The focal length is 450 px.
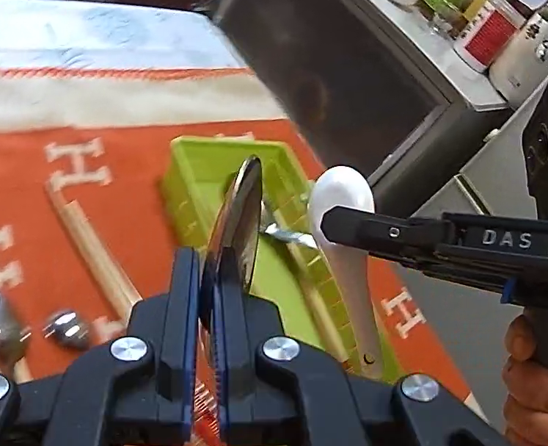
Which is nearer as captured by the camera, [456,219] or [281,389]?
[281,389]

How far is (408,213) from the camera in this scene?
86.7 cm

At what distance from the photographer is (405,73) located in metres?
0.737

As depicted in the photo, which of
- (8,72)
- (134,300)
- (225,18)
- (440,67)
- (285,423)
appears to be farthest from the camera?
(225,18)

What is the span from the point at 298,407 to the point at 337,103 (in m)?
0.824

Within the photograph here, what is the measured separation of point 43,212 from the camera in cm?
29.1

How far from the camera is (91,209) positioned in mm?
316

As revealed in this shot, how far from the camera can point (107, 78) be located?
1.308 feet

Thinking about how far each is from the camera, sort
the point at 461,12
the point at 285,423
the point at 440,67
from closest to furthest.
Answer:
the point at 285,423
the point at 440,67
the point at 461,12

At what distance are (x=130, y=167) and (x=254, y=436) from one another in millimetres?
317

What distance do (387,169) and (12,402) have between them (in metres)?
0.784

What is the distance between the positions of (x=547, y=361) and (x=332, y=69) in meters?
0.754

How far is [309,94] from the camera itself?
0.884m

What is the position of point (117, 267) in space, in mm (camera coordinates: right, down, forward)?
(-108, 33, 303)

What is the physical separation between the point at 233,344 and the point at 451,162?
2.543 feet

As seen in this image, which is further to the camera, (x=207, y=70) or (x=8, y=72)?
(x=207, y=70)

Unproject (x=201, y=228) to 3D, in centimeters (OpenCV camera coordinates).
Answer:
(-5.0, 0.4, 31.1)

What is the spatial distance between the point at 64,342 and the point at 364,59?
0.716 meters

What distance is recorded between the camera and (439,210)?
0.764 metres

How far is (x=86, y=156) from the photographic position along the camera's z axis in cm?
33.8

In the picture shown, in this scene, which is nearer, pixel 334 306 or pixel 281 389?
pixel 281 389

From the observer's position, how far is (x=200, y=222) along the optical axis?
0.311 m

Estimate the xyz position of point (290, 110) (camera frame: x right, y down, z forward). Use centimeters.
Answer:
(3.5, -23.1, 91.7)
